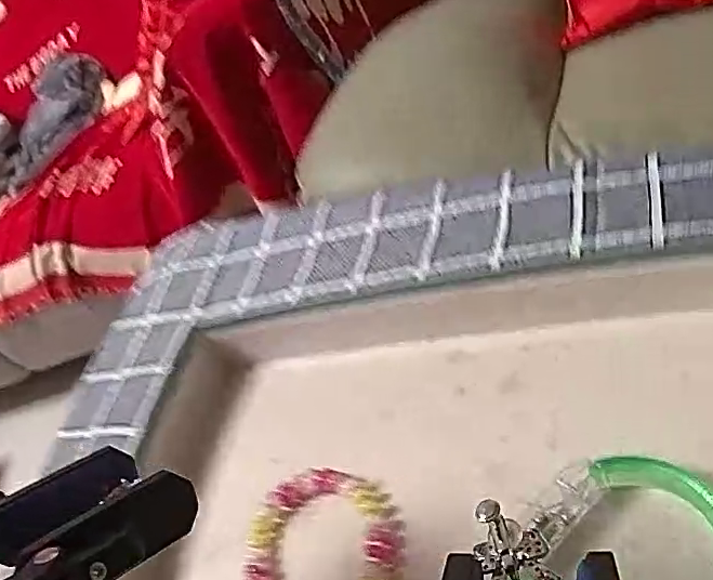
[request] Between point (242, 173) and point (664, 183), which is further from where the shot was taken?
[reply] Out of point (664, 183) and point (242, 173), the one further from the camera is point (242, 173).
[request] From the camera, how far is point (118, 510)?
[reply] In camera coordinates, point (118, 510) has a depth of 15.7 cm.
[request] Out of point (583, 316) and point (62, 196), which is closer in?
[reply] For point (583, 316) versus point (62, 196), closer to the camera is point (583, 316).
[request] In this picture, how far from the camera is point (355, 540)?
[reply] Along the camera's viewing axis, point (355, 540) is 23.4 cm out.
